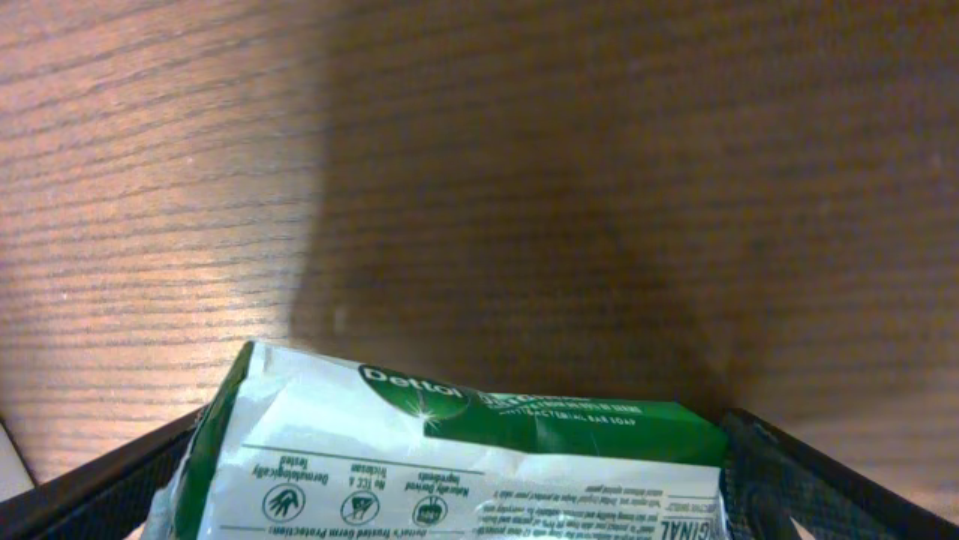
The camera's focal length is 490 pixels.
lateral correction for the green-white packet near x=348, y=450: 1.8 centimeters left
